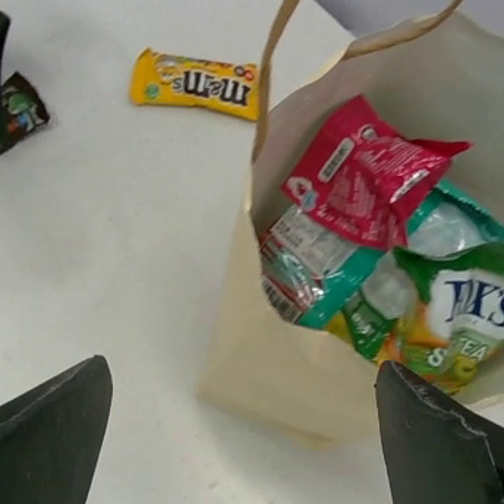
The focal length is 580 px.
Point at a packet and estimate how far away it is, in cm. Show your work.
Position in the image: (167, 81)
Endpoints: (193, 106), (199, 59)
Apparent size = sqrt((199 - 193)^2 + (106 - 59)^2) = 47 px
Actual size ≈ 5.0 cm
Depth = focal length * actual size / apparent size = 580 * 5.0 / 47 = 61.7 cm
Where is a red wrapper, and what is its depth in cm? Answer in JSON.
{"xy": [362, 178], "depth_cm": 31.8}
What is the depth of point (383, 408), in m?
0.146
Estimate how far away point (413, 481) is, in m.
0.117
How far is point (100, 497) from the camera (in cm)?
43.4
